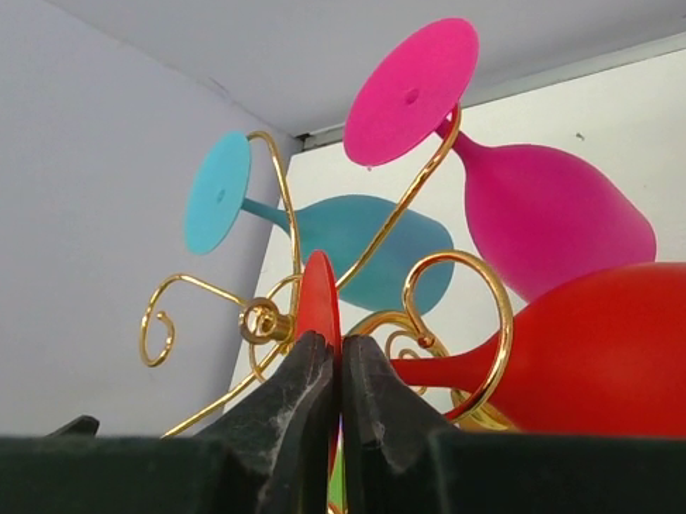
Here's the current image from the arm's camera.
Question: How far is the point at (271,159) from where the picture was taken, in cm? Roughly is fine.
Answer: 97 cm

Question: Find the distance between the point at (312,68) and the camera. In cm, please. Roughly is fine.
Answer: 76 cm

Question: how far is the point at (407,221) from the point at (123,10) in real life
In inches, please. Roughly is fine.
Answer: 22 in

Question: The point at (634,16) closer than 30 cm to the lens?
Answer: No

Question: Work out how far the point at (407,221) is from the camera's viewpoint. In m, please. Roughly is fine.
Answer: 0.38 m

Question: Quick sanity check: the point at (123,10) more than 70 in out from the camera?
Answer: No

